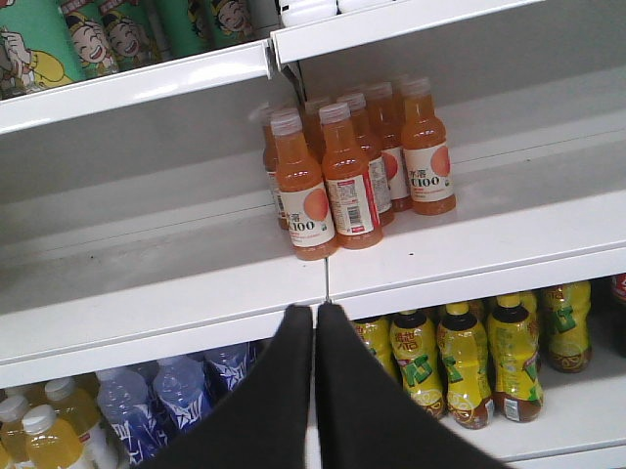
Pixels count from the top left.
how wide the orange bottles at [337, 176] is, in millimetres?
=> Somewhere near 59 mm.
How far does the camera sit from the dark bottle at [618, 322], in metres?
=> I'd estimate 0.766 m.
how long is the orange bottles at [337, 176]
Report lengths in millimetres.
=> About 199 mm.
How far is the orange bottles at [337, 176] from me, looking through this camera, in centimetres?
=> I'd say 63.6 cm.
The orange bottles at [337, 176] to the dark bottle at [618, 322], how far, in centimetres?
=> Straight line: 51.5 cm.
